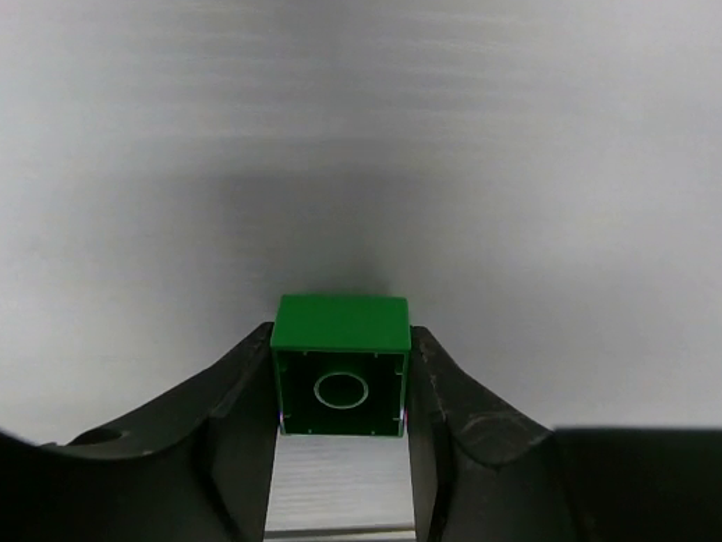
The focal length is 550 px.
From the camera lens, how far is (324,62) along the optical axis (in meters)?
0.12

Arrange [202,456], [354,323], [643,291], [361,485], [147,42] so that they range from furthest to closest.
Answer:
[361,485], [643,291], [354,323], [147,42], [202,456]

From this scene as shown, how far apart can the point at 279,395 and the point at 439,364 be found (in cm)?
4.4

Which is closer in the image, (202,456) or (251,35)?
(202,456)

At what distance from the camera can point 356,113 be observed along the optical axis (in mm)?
122

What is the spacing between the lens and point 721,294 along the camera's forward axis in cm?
15.8

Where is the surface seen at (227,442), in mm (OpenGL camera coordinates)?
(-22, -28, -89)

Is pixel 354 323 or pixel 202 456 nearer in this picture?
pixel 202 456

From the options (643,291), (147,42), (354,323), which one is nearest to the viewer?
(147,42)

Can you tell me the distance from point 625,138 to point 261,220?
0.09 meters

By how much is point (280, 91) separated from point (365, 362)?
0.216 feet

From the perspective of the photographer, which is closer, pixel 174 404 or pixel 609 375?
pixel 174 404

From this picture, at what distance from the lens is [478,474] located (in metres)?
0.06

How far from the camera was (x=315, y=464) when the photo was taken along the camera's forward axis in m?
0.19

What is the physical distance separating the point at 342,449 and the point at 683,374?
0.380ft

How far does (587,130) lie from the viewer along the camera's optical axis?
0.419ft

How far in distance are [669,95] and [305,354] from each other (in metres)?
0.10

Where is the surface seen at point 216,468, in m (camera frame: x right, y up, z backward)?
(-0.022, -0.030, -0.082)

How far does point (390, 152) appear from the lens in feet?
0.42

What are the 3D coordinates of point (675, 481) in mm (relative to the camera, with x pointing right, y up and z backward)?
(18, -12, -31)

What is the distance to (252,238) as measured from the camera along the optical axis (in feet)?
0.46

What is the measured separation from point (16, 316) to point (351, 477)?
12.0 centimetres

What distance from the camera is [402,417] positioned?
14.2 centimetres
